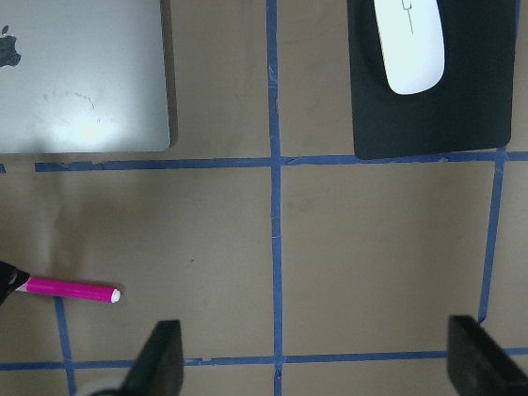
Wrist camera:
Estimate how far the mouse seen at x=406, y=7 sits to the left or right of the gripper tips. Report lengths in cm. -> 10.3 centimeters right
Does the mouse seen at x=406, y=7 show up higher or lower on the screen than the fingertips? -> higher
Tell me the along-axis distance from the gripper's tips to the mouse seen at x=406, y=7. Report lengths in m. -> about 0.257 meters
